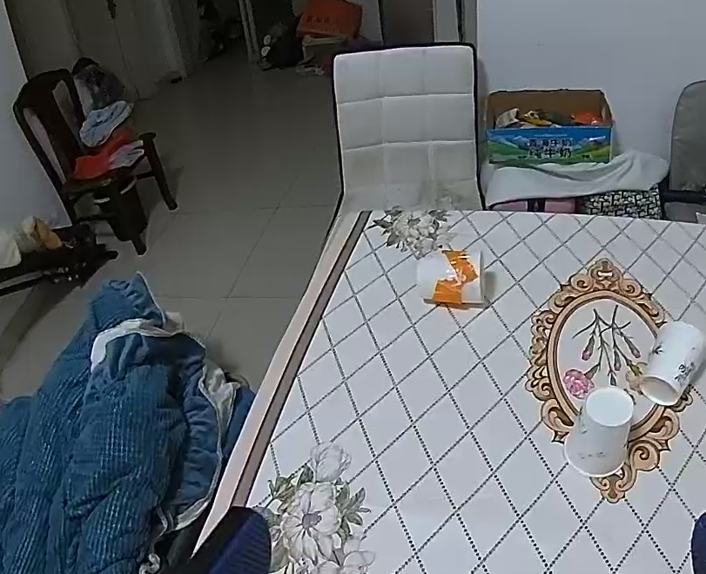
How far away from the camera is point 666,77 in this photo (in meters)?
1.32

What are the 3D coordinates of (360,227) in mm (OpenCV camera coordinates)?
(12, -107, 971)

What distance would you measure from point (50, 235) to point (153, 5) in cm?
325.7

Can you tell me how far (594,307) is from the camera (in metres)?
0.72

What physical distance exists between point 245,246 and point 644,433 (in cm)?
204.9

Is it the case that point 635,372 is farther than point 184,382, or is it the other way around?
point 184,382

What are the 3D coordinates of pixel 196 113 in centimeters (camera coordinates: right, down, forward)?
(-127.9, -136.3, 394.9)

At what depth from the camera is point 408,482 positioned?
0.57 m

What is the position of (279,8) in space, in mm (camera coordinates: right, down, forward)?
(-786, -2525, 4387)

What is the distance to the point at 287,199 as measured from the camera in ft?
8.63

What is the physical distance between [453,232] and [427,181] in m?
0.73

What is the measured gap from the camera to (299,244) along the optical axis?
2.32m

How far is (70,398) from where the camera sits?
115.0cm

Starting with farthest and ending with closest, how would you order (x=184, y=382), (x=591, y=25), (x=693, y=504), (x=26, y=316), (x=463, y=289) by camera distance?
(x=26, y=316), (x=591, y=25), (x=184, y=382), (x=463, y=289), (x=693, y=504)

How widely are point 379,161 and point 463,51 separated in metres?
0.42

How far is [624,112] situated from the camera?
1.45 m

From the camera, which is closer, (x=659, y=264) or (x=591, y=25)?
(x=659, y=264)

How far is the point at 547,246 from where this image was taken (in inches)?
33.32

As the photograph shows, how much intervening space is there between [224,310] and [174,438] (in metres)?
1.04

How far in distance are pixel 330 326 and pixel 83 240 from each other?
7.015 ft

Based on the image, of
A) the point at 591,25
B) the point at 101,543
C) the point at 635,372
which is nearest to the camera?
the point at 635,372

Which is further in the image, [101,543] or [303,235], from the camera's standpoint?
[303,235]

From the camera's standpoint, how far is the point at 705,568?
83 millimetres
